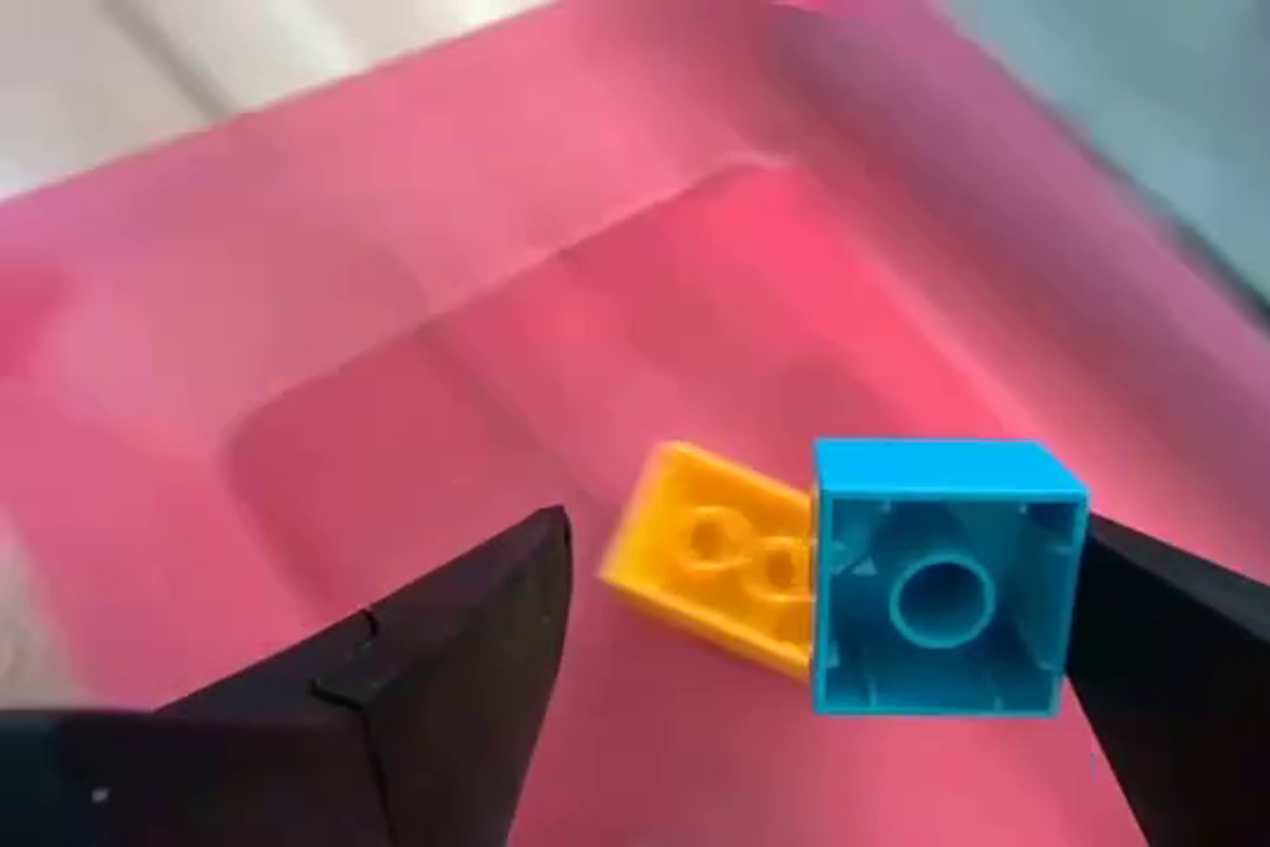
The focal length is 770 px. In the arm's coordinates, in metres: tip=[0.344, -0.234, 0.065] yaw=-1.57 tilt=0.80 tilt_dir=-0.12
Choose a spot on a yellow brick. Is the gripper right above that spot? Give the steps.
Yellow brick: at (713, 558)
Where the gripper would land: (822, 546)
Gap right in the image: about -0.011 m
Gap up in the image: about 0.010 m
Image right, in the arm's axes = (cos(yaw), sin(yaw)) = (cos(-1.57), sin(-1.57)) = (0.001, -1.000)
Image up, in the arm's axes = (-sin(yaw), cos(yaw)) = (1.000, 0.001)
Move = gap right * image right + gap up * image up = -0.011 * (0.001, -1.000) + 0.010 * (1.000, 0.001) = (0.010, 0.011) m
New position = tip + move = (0.344, -0.234) + (0.010, 0.011) = (0.354, -0.223) m
Length of the move = sqrt(0.010^2 + 0.011^2) = 0.015 m
Lined up (within 0.02 m)? 0.015 < 0.02, so yes
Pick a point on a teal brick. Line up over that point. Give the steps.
Teal brick: at (948, 572)
Where the gripper would land: (822, 546)
Gap right in the image: about 0.014 m
Gap up in the image: about -0.007 m
Image right, in the arm's axes = (cos(yaw), sin(yaw)) = (cos(-1.57), sin(-1.57)) = (0.001, -1.000)
Image up, in the arm's axes = (-sin(yaw), cos(yaw)) = (1.000, 0.001)
Move = gap right * image right + gap up * image up = 0.014 * (0.001, -1.000) + (-0.007) * (1.000, 0.001) = (-0.007, -0.014) m
New position = tip + move = (0.344, -0.234) + (-0.007, -0.014) = (0.337, -0.248) m
Length of the move = sqrt((-0.007)^2 + (-0.014)^2) = 0.016 m
Lined up to begin with (within 0.02 m)? 0.016 < 0.02, so yes
